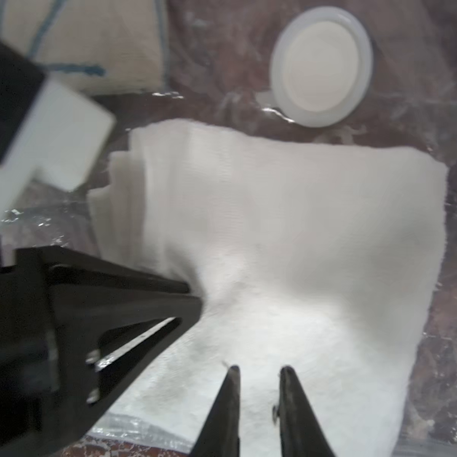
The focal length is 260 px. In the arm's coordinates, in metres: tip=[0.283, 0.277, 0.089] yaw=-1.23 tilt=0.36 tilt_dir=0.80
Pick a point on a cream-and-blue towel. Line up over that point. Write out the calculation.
Cream-and-blue towel: pixel (101, 43)
Going straight down, the gripper lands at: (283, 290)
Gap right in the picture ≈ -0.126 m
Gap up in the picture ≈ 0.155 m
Picture right, in the arm's axes = (cos(yaw), sin(yaw)) = (cos(-1.23), sin(-1.23)) = (0.334, -0.942)
Picture up, in the arm's axes = (-sin(yaw), cos(yaw)) = (0.942, 0.334)
Move = gap right · picture right + gap up · picture up = -0.126 · (0.334, -0.942) + 0.155 · (0.942, 0.334) = (0.104, 0.170) m
Target = tip + move = (0.283, 0.277) + (0.104, 0.170) = (0.387, 0.447) m
Length of the move = √(0.104² + 0.170²) = 0.199 m
Lined up before moving (within 0.02 m)? 0.199 ≥ 0.02, so no
